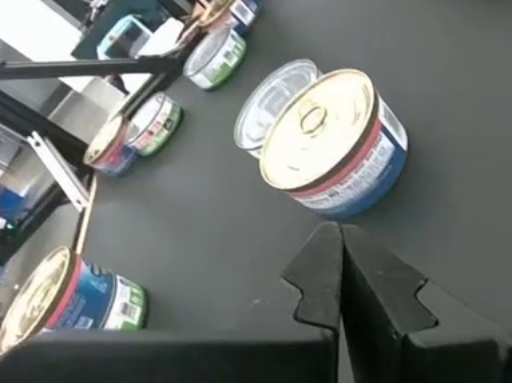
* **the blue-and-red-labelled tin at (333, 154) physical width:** 7.2cm.
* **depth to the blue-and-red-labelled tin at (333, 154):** 23.1cm.
